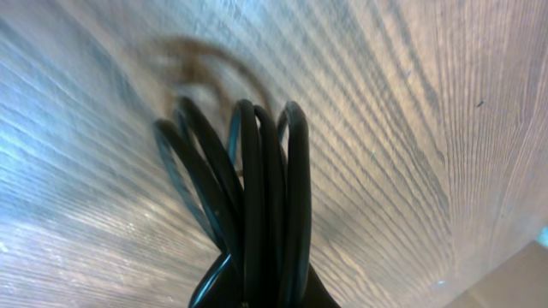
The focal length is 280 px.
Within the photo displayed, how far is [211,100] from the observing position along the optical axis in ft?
0.39

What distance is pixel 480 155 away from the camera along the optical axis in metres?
0.27

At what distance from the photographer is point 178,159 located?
127mm

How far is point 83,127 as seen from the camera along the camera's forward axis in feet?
0.34

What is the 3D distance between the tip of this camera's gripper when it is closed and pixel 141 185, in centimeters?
7.1

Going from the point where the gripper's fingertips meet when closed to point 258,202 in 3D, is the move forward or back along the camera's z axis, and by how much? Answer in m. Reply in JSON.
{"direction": "back", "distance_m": 0.024}

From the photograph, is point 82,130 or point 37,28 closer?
point 37,28

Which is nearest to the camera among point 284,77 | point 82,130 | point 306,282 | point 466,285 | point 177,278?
point 306,282

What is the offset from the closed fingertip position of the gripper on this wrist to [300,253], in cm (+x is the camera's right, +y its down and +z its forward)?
(0.7, -1.0, -2.8)

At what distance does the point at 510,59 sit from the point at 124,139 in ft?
0.82

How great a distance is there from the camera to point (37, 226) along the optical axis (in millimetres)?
117

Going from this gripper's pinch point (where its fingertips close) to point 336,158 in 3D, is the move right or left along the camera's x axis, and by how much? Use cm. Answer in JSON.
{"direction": "right", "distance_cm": 4.0}

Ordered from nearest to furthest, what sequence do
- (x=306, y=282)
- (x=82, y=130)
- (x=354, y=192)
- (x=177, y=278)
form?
1. (x=306, y=282)
2. (x=82, y=130)
3. (x=177, y=278)
4. (x=354, y=192)

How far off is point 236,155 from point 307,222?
7.5 centimetres

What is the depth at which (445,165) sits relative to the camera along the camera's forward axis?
24.8 cm

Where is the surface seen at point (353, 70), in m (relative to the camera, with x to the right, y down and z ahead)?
(0.040, -0.043, 0.141)

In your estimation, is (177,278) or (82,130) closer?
(82,130)

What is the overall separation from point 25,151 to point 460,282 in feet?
2.52

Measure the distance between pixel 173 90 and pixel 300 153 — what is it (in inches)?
2.38

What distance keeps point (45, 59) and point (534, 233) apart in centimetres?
90.3

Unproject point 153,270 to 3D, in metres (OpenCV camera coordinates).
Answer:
(-0.072, 0.069, 0.164)

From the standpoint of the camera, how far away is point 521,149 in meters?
0.30

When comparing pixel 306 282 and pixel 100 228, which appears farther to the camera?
pixel 100 228

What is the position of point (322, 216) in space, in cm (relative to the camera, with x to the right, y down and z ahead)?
(3.5, 4.6, 20.7)

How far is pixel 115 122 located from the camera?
106 mm

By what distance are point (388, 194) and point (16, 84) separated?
9.27 inches

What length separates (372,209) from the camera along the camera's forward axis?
9.28 inches
